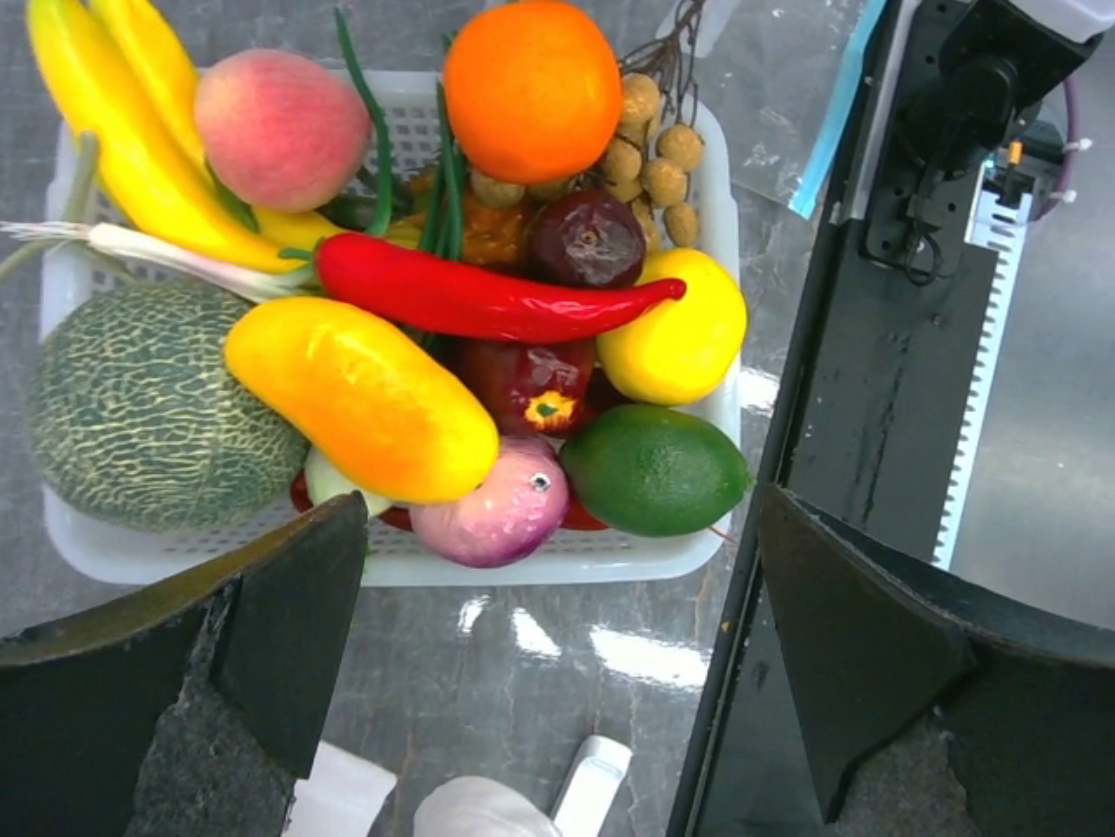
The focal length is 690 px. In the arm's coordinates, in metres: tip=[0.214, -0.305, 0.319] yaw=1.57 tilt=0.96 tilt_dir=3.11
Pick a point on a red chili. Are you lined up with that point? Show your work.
Red chili: at (415, 288)
Going straight down, the gripper lands at: (548, 490)
Error right in the picture: about -0.055 m
Error up in the picture: about 0.083 m
Picture right, in the arm's axes = (cos(yaw), sin(yaw)) = (cos(1.57), sin(1.57)) = (0.001, 1.000)
Picture up, in the arm's axes = (-sin(yaw), cos(yaw)) = (-1.000, 0.001)
Move = error right * picture right + error up * picture up = -0.055 * (0.001, 1.000) + 0.083 * (-1.000, 0.001) = (-0.083, -0.055) m
New position = tip + move = (0.214, -0.305) + (-0.083, -0.055) = (0.131, -0.360) m
Length of the move = sqrt((-0.083)^2 + (-0.055)^2) = 0.100 m
Lined up (within 0.02 m)? 0.100 >= 0.02, so no
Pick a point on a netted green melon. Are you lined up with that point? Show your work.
Netted green melon: at (148, 436)
Going straight down, the gripper lands at: (548, 490)
Error right in the picture: about -0.161 m
Error up in the picture: about 0.023 m
Picture right, in the arm's axes = (cos(yaw), sin(yaw)) = (cos(1.57), sin(1.57)) = (0.001, 1.000)
Picture up, in the arm's axes = (-sin(yaw), cos(yaw)) = (-1.000, 0.001)
Move = error right * picture right + error up * picture up = -0.161 * (0.001, 1.000) + 0.023 * (-1.000, 0.001) = (-0.023, -0.161) m
New position = tip + move = (0.214, -0.305) + (-0.023, -0.161) = (0.191, -0.466) m
Length of the move = sqrt((-0.023)^2 + (-0.161)^2) = 0.163 m
Lined up (within 0.02 m)? 0.163 >= 0.02, so no
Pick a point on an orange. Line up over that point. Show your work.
Orange: at (532, 70)
Going straight down, the gripper lands at: (548, 490)
Error right in the picture: about -0.006 m
Error up in the picture: about 0.164 m
Picture right, in the arm's axes = (cos(yaw), sin(yaw)) = (cos(1.57), sin(1.57)) = (0.001, 1.000)
Picture up, in the arm's axes = (-sin(yaw), cos(yaw)) = (-1.000, 0.001)
Move = error right * picture right + error up * picture up = -0.006 * (0.001, 1.000) + 0.164 * (-1.000, 0.001) = (-0.164, -0.006) m
New position = tip + move = (0.214, -0.305) + (-0.164, -0.006) = (0.050, -0.311) m
Length of the move = sqrt((-0.164)^2 + (-0.006)^2) = 0.164 m
Lined up before the move (within 0.02 m)? 0.164 >= 0.02, so no
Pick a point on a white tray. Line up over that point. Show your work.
White tray: at (110, 553)
Going straight down, the gripper lands at: (548, 490)
Error right in the picture: about -0.215 m
Error up in the picture: about -0.031 m
Picture right, in the arm's axes = (cos(yaw), sin(yaw)) = (cos(1.57), sin(1.57)) = (0.001, 1.000)
Picture up, in the arm's axes = (-sin(yaw), cos(yaw)) = (-1.000, 0.001)
Move = error right * picture right + error up * picture up = -0.215 * (0.001, 1.000) + (-0.031) * (-1.000, 0.001) = (0.031, -0.215) m
New position = tip + move = (0.214, -0.305) + (0.031, -0.215) = (0.245, -0.520) m
Length of the move = sqrt(0.031^2 + (-0.215)^2) = 0.217 m
Lined up before the move (within 0.02 m)? 0.217 >= 0.02, so no
